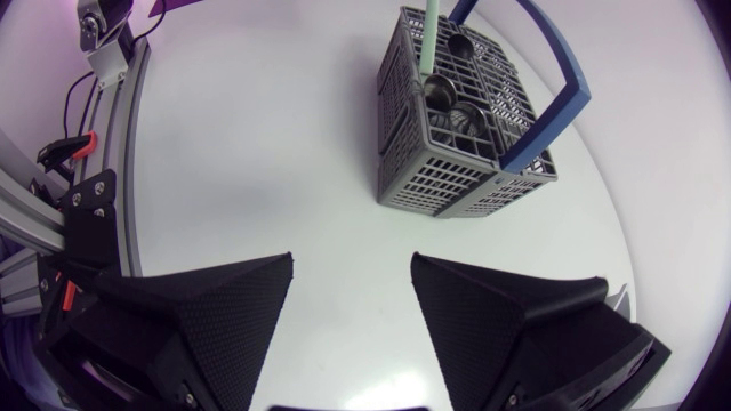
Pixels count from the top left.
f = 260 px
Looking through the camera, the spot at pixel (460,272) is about 7.0cm away.
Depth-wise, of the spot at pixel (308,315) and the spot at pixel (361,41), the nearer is the spot at pixel (308,315).
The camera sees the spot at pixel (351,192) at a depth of 27.0cm.
